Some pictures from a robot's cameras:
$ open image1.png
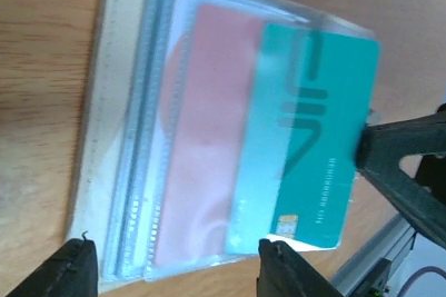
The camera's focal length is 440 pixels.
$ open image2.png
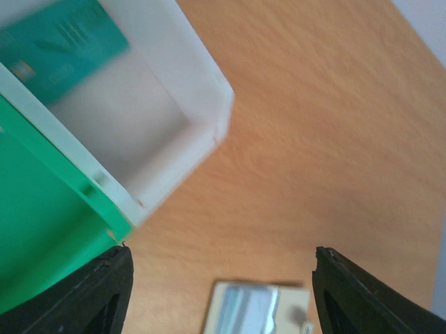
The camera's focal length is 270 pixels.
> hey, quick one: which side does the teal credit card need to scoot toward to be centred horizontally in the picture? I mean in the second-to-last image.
Left
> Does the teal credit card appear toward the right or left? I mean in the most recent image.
Left
